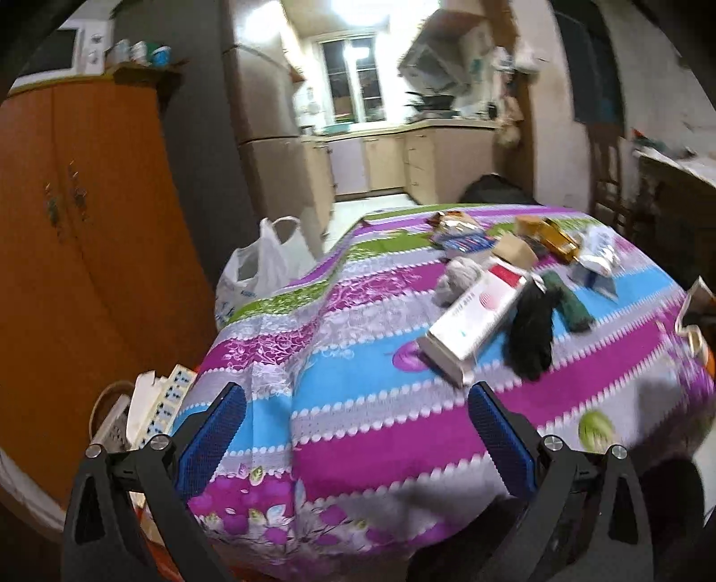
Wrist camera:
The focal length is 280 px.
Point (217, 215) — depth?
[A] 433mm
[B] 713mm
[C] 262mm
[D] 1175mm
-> B
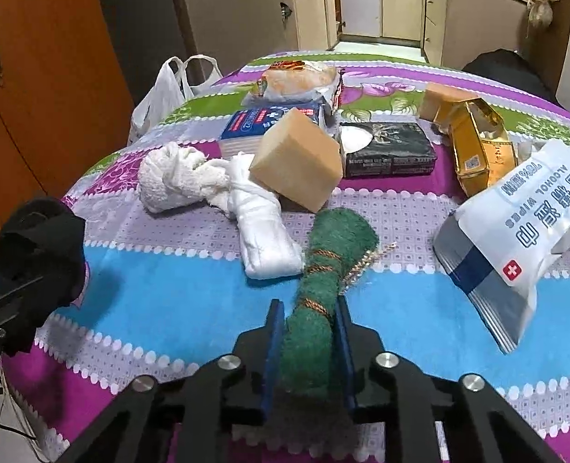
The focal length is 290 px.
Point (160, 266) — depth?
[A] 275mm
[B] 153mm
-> B
